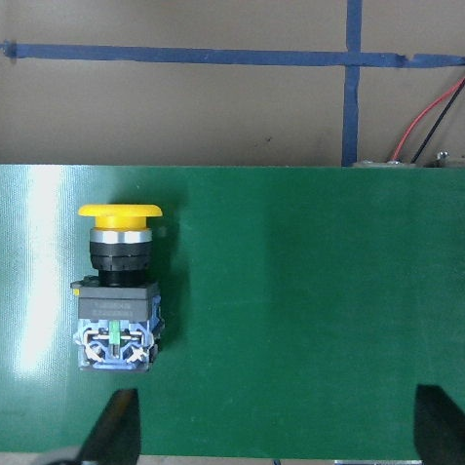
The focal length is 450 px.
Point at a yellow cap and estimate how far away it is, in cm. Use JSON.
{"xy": [112, 216], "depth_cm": 21.8}
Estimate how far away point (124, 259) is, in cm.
21.9
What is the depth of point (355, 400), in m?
0.234
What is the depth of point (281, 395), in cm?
23.5
